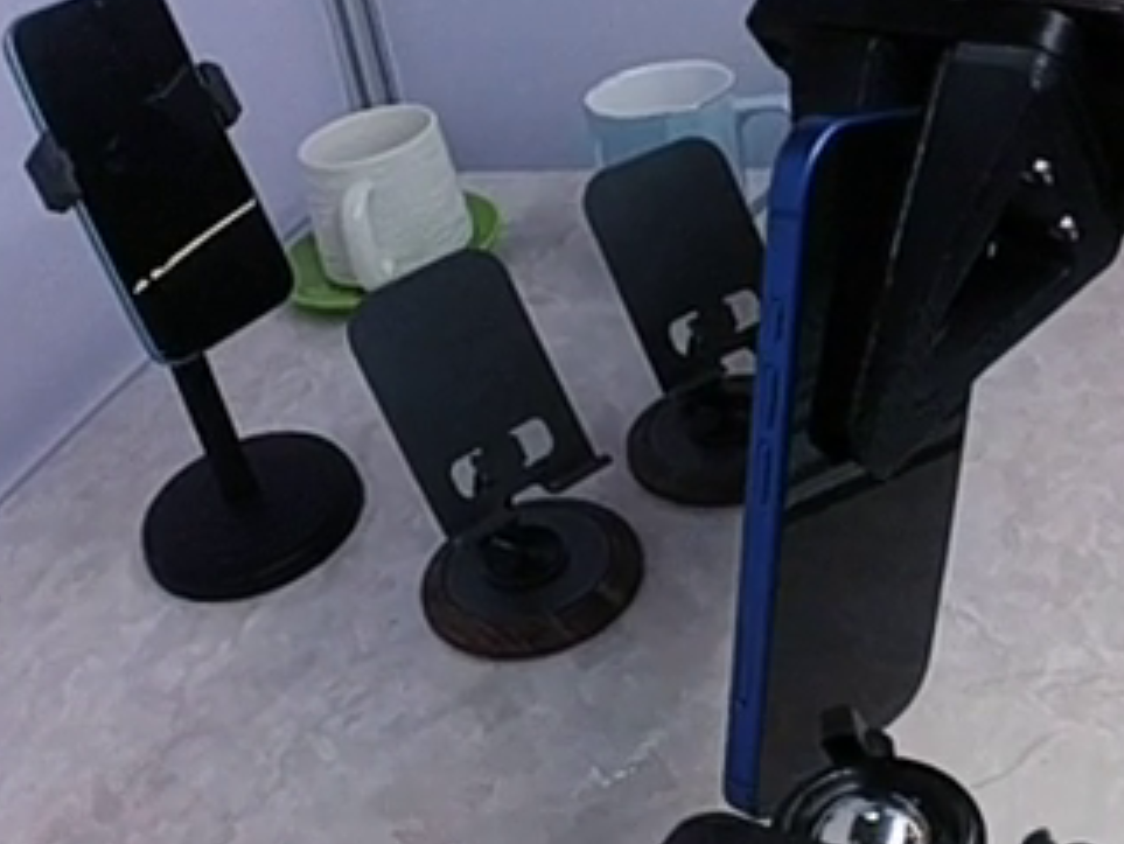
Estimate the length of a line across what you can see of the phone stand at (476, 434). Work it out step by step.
Physical size ≈ 15.4 cm
Opposite edges: (415, 273), (559, 649)
Size in pixels = √((559 - 415)² + (649 - 273)²) = 403 px
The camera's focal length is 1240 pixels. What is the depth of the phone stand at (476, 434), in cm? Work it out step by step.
Depth = focal length × physical size / size in pixels = 1240 × 15.4 / 403 = 47.4 cm
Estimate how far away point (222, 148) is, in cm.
45.5
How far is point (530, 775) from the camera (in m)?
0.410
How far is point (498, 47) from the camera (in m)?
0.941
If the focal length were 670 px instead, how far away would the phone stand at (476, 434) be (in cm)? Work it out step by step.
Depth = focal length × physical size / size in pixels = 670 × 15.4 / 403 = 25.6 cm
